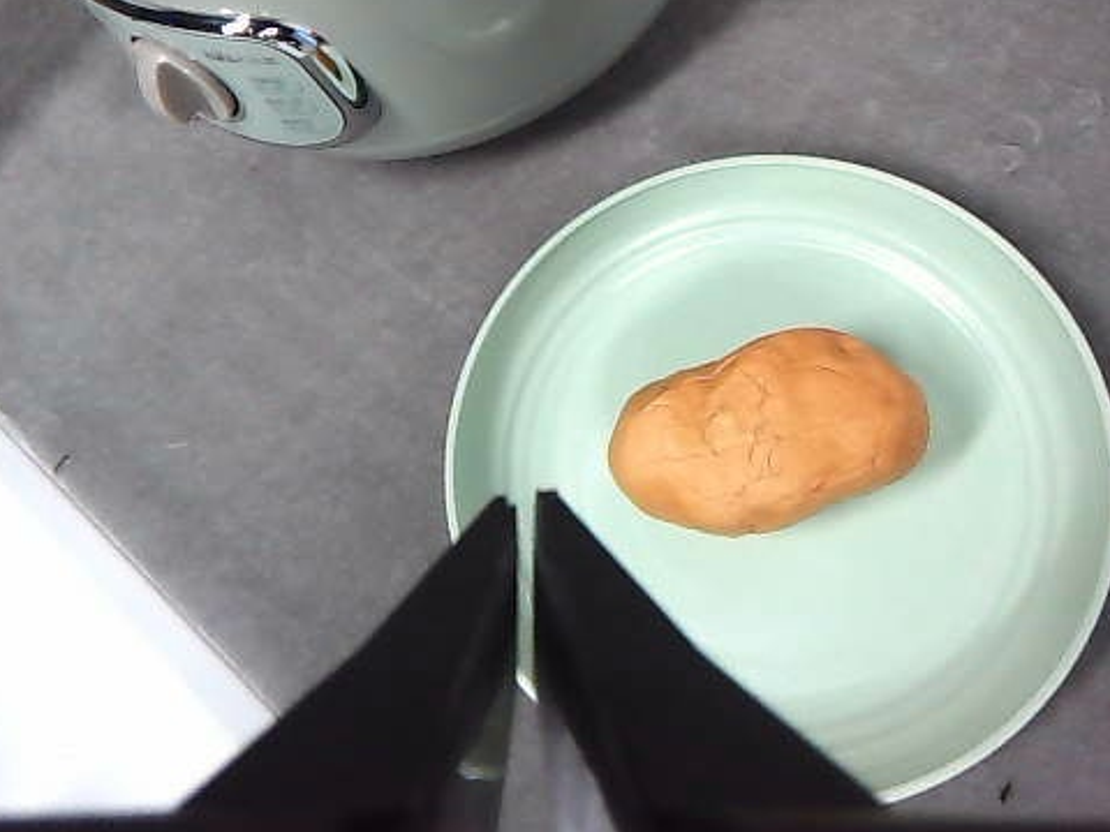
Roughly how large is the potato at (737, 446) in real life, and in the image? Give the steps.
Actual size: about 8.7 cm
Edges: (626, 493), (906, 377)
Apparent size = sqrt((906 - 626)^2 + (493 - 377)^2) = 303 px
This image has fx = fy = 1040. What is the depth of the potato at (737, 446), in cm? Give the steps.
Depth = focal length * actual size / apparent size = 1040 * 8.7 / 303 = 29.9 cm
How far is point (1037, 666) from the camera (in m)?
0.285
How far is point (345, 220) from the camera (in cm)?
42.2
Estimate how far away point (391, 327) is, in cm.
40.0
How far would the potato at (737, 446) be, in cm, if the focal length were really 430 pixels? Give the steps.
Depth = focal length * actual size / apparent size = 430 * 8.7 / 303 = 12.3 cm
